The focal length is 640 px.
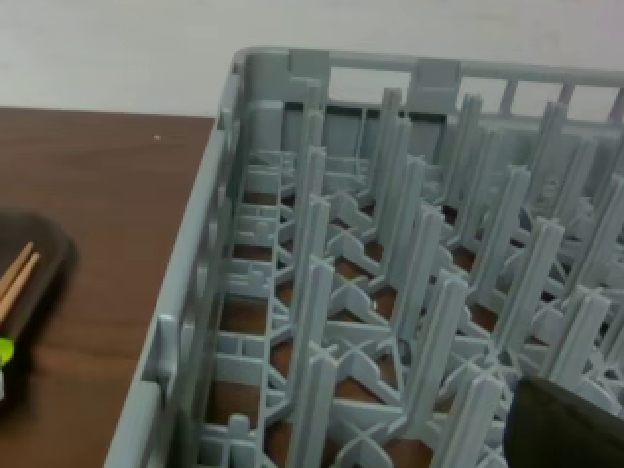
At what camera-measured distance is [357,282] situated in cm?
40.2

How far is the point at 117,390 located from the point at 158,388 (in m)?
0.134

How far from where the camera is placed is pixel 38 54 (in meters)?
0.554

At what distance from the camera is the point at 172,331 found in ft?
0.685

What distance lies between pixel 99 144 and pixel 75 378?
0.277m

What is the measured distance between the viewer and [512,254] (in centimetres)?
41.8

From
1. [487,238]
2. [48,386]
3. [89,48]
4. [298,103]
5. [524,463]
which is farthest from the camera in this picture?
[89,48]

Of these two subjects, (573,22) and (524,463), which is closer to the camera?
(524,463)

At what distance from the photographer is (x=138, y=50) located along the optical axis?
1.839ft

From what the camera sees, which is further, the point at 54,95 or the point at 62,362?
the point at 54,95

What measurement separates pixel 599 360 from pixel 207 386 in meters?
0.203

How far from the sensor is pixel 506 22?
22.77 inches

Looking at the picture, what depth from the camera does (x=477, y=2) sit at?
0.567 metres

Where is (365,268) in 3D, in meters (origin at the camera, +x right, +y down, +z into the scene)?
(0.031, 0.021, 0.419)

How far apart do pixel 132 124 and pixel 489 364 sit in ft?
1.224

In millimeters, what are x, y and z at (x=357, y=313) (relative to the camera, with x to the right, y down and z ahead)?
(23, 44, 374)

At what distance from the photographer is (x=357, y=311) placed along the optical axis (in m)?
0.374

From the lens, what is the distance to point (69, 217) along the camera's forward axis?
43.2 cm

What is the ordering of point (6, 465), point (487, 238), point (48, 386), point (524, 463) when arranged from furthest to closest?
point (487, 238), point (48, 386), point (6, 465), point (524, 463)

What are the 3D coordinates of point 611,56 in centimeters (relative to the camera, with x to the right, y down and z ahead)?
(25.1, -15.4, 60.1)

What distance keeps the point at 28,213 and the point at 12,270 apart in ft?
0.241

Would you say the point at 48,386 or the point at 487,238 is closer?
the point at 48,386

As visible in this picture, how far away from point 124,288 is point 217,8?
0.952 ft
